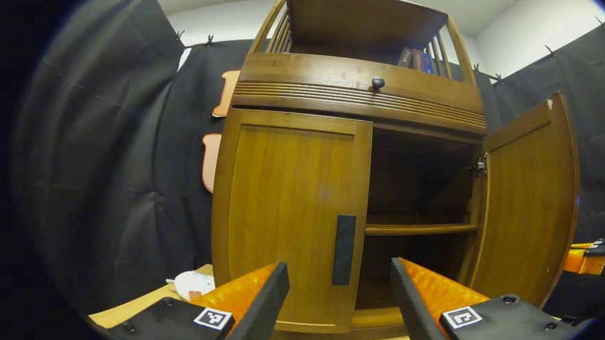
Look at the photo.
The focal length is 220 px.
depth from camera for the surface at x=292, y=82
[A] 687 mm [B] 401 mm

B

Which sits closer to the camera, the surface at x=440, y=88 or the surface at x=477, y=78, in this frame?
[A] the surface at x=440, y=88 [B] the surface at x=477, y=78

A

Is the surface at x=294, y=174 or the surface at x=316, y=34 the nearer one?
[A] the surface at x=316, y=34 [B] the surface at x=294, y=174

B

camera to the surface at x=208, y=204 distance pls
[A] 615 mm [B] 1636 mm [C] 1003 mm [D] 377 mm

C

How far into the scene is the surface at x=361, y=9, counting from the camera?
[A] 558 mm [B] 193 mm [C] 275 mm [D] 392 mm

A

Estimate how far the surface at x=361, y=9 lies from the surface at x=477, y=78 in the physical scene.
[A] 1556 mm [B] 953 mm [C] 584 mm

B

